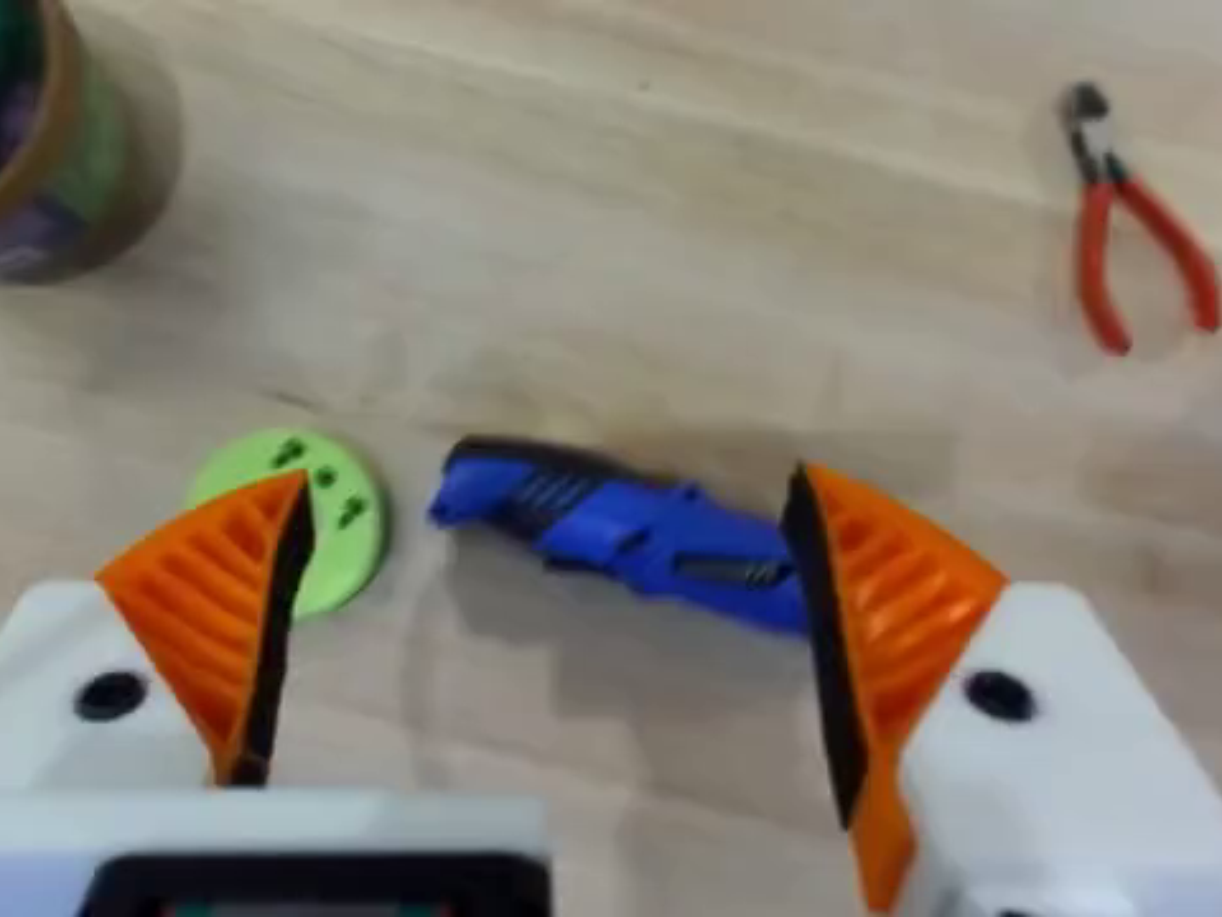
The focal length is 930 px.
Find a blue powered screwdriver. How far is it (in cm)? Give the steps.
Pixel: (630, 531)
Edges: (614, 578), (644, 475)
Size in the image = sqrt((644 - 614)**2 + (578 - 475)**2) = 107 px
True size ~ 4.6 cm
Distance from the camera = focal length * true size / size in the image = 930 * 4.6 / 107 = 40.0 cm
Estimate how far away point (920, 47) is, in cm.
44.9
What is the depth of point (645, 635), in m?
0.431
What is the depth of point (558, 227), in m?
0.446
